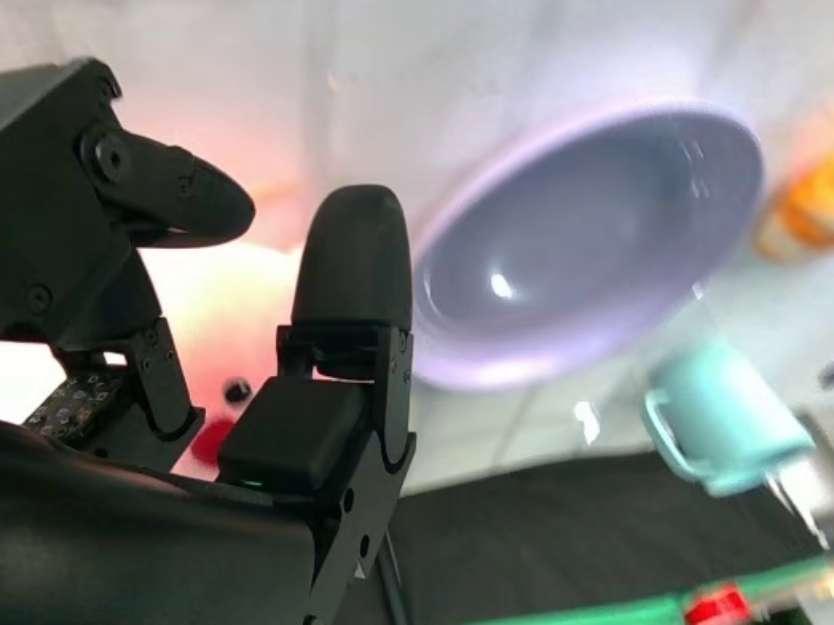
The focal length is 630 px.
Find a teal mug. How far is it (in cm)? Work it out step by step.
Pixel: (726, 432)
Edges: (668, 463), (766, 384)
Span in the image = √((766 - 668)² + (463 - 384)²) = 126 px
True span ≈ 9.3 cm
Distance from the camera = focal length · true span / span in the image = 630 · 9.3 / 126 = 46.5 cm
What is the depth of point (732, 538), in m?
0.998
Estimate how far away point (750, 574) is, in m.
0.974
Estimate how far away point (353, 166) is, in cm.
26.4
